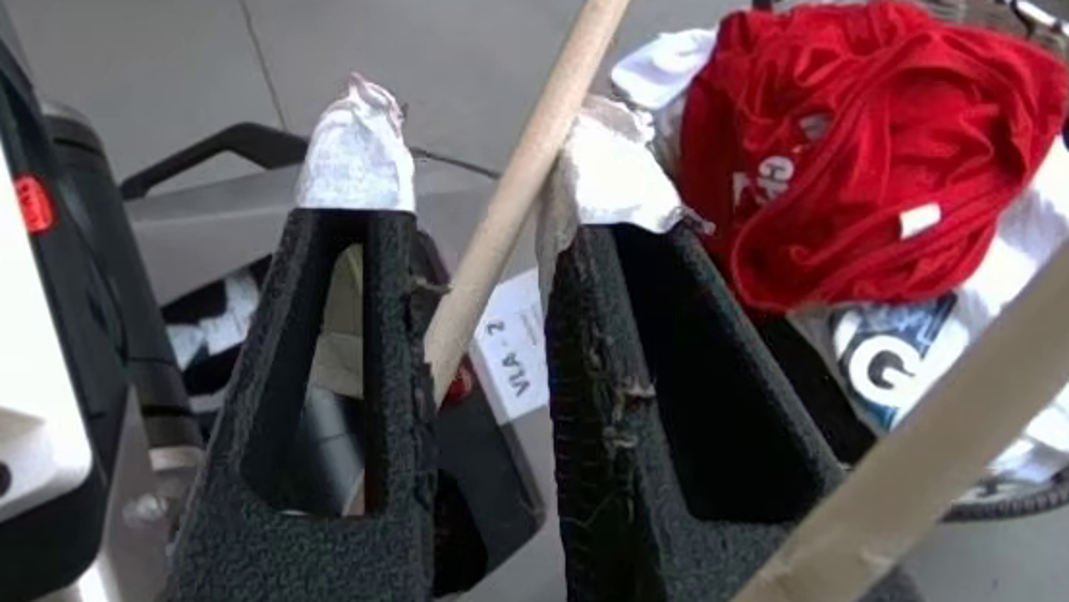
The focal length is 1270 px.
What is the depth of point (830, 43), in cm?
84.0
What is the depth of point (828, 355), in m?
0.862
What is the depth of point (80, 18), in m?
1.588
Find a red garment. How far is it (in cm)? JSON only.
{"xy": [867, 110], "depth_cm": 81.5}
